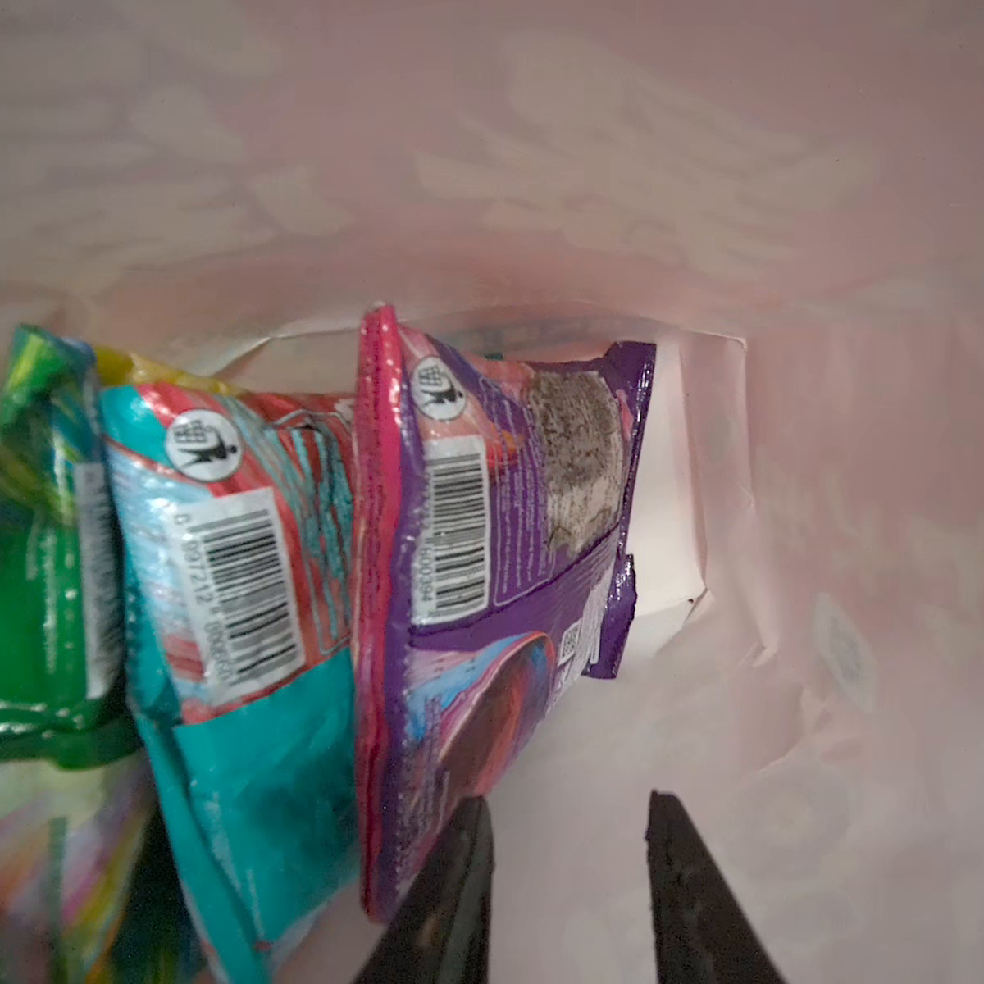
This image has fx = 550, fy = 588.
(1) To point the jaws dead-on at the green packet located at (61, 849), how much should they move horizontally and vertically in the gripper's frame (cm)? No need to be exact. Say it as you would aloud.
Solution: Left nine centimetres / down one centimetre.
